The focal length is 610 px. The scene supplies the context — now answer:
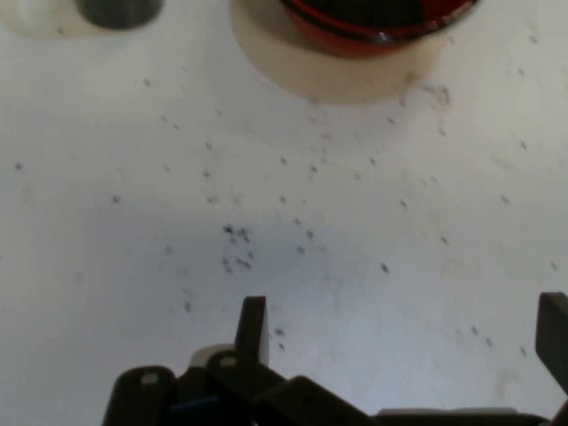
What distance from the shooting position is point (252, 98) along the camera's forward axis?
1.343 feet

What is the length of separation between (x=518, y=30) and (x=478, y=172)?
128 mm

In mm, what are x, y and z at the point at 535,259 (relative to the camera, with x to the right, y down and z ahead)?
(152, 28, 370)

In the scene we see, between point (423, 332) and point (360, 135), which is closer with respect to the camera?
point (423, 332)

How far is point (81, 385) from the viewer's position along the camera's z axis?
0.33 meters

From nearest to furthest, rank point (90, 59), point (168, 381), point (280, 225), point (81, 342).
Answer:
point (168, 381) → point (81, 342) → point (280, 225) → point (90, 59)

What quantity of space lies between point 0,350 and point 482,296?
0.888 feet

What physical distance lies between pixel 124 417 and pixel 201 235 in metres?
0.25

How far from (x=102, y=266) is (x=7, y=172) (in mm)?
88

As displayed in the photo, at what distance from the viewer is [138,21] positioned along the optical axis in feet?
1.40

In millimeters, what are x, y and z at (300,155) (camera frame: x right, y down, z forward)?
(11, -37, 392)

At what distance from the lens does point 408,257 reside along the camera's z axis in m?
0.37

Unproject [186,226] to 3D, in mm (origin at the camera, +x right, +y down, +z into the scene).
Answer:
(-59, 8, 366)

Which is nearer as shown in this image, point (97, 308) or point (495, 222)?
point (97, 308)

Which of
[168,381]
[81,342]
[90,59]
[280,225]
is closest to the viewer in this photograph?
[168,381]

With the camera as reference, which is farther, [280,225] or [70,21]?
[70,21]

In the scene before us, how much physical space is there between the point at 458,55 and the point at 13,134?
304 millimetres

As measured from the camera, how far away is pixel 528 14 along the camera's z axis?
0.45 metres

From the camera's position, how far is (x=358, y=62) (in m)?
0.43

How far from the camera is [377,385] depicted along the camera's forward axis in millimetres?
334

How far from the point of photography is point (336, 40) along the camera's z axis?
0.38m

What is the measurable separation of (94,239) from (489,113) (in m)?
0.27

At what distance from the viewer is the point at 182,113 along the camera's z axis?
1.317 ft
